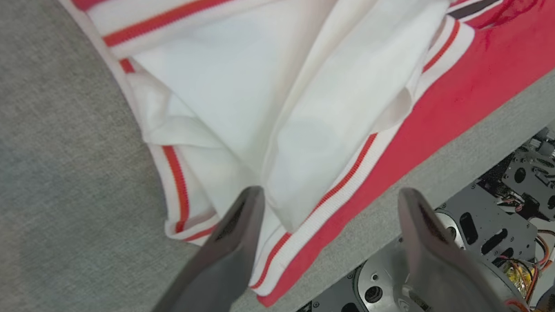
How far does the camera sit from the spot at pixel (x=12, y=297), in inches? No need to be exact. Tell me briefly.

About 6 inches.

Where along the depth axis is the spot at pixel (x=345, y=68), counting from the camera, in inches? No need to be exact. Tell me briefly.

It's 5 inches away.

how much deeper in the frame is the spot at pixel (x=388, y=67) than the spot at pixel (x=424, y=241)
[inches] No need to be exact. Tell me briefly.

Roughly 2 inches.

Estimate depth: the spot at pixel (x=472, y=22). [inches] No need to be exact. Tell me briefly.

The spot at pixel (x=472, y=22) sits about 7 inches away.

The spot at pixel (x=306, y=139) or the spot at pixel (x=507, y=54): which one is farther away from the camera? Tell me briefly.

I think the spot at pixel (x=507, y=54).

